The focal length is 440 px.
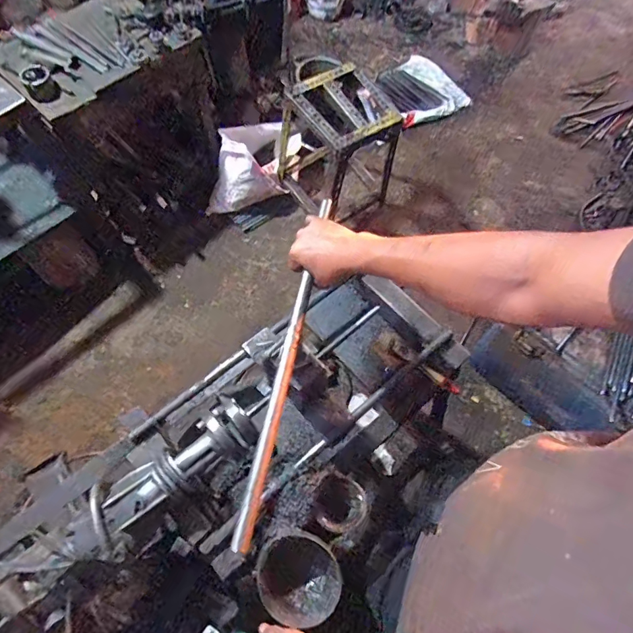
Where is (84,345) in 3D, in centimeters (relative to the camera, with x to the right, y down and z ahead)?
(-83.5, 10.3, 156.5)

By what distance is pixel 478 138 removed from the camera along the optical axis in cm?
207.3

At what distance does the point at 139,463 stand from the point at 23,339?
3.568ft

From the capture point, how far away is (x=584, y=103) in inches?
81.01

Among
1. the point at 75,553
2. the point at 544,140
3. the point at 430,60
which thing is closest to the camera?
the point at 75,553

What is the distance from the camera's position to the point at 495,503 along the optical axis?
14.93 inches

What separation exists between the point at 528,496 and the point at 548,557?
0.061 metres

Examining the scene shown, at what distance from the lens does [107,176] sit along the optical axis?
143.2cm

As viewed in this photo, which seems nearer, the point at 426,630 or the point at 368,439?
the point at 426,630

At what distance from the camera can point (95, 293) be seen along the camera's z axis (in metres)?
1.590

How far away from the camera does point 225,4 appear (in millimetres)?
1375

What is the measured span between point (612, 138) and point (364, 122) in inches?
53.97

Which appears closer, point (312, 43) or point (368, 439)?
point (368, 439)

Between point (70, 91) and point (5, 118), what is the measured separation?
0.182 m

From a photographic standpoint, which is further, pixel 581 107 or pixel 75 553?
pixel 581 107

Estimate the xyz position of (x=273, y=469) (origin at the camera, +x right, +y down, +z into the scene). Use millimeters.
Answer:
(-106, 380, 1081)

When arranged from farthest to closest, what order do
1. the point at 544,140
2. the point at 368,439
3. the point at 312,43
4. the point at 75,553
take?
the point at 312,43 > the point at 544,140 > the point at 368,439 > the point at 75,553

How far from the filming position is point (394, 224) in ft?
5.554

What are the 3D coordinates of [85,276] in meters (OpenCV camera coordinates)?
(-0.826, -0.143, 1.557)

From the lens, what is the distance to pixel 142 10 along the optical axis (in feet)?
4.526

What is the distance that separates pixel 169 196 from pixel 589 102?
1.971 meters

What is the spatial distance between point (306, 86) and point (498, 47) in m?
1.669

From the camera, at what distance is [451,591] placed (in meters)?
0.357
